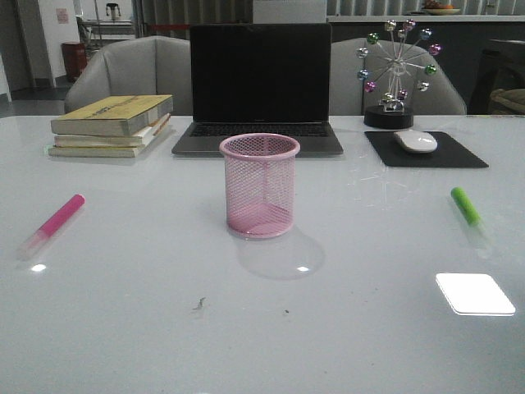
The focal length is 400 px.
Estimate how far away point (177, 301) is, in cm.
36.3
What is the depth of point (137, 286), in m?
0.38
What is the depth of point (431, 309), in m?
0.35
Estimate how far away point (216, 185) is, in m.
0.61
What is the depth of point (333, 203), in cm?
54.3
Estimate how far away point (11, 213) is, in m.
0.52
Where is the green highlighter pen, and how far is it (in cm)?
(473, 220), 46.1 cm
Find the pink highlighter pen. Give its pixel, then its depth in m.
(78, 199), 0.520 m
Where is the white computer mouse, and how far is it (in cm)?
(414, 140), 70.9 cm
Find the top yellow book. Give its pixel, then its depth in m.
(93, 115), 0.758 m
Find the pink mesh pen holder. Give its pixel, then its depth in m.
(260, 167), 0.419 m
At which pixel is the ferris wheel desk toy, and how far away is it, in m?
(399, 65), 0.854 m
